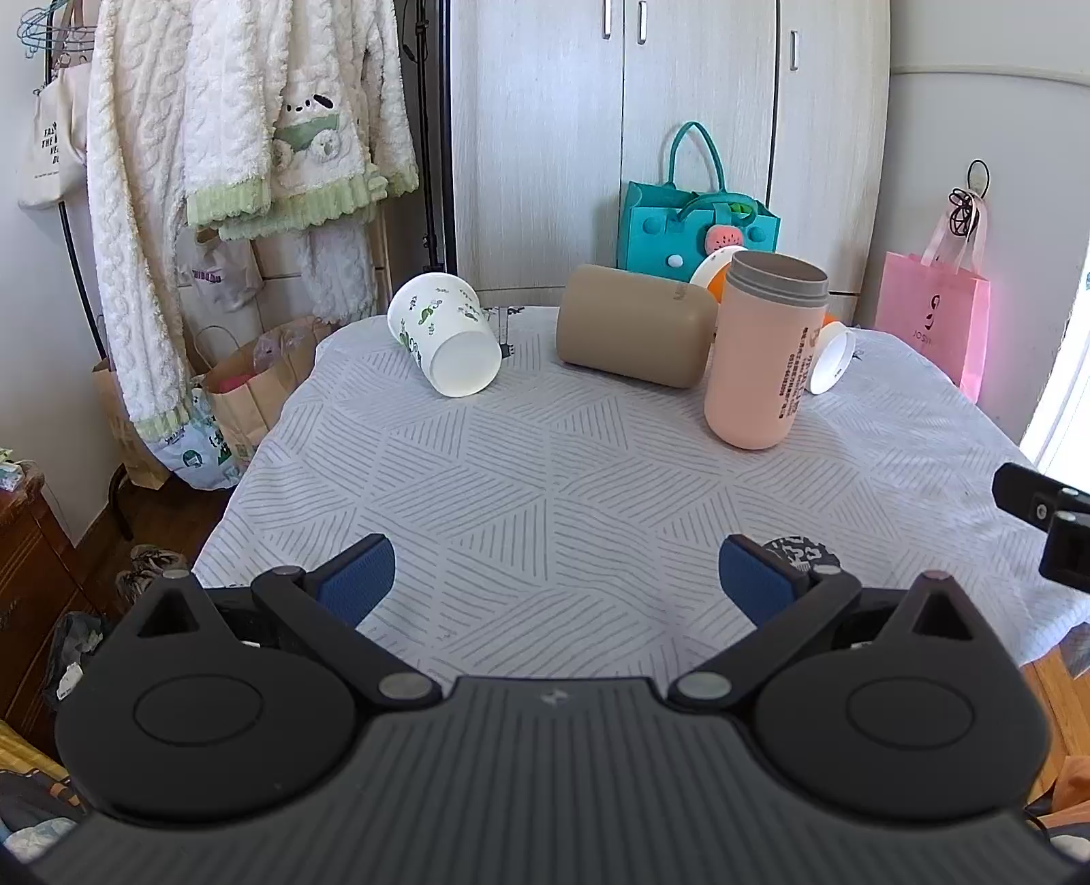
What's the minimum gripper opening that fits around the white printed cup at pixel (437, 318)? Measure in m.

0.059

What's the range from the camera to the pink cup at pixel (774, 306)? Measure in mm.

249

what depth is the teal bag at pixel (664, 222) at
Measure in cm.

84.0

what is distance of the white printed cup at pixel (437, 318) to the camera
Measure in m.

0.338

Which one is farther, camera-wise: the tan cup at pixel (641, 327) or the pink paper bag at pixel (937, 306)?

pink paper bag

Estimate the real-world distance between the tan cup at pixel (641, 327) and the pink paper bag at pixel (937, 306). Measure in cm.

89.9

